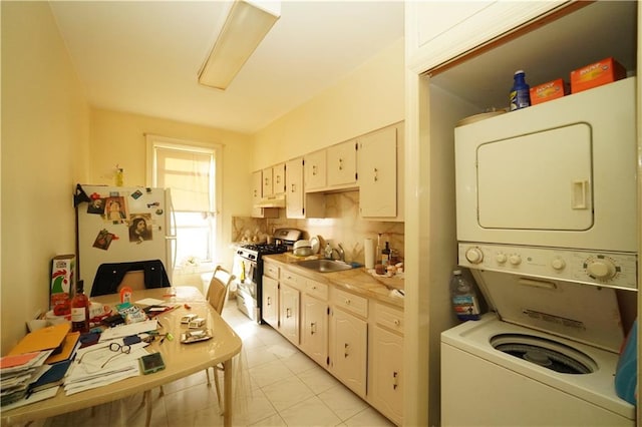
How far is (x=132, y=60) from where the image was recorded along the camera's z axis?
90.0 inches

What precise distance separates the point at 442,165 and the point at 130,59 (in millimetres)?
2744

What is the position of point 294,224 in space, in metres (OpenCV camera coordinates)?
(-0.39, 0.15, 3.76)

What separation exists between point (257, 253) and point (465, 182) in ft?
8.56

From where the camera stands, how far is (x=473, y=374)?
959mm

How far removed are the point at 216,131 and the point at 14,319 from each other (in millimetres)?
3458

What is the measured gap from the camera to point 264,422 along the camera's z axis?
5.62 feet

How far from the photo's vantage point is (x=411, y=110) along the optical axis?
1.11 meters

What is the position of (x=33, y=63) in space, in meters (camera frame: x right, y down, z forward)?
(-1.62, -0.85, 1.45)

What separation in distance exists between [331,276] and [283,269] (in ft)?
2.71

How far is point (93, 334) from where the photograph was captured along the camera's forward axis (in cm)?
126

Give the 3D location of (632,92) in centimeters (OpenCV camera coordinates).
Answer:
(86, -34, 71)

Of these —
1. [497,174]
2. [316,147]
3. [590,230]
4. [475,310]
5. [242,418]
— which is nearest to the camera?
[590,230]

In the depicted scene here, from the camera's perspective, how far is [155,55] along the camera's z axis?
2.21 m

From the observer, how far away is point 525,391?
830mm

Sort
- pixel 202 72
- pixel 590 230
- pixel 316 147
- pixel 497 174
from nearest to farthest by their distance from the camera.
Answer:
pixel 590 230, pixel 497 174, pixel 202 72, pixel 316 147

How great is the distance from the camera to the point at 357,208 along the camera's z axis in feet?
8.82

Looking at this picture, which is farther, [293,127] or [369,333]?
[293,127]

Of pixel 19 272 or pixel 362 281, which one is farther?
pixel 362 281

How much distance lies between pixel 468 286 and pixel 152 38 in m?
2.76

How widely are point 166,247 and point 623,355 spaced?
3079mm

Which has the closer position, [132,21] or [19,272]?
[19,272]

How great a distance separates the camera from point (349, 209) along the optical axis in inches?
110
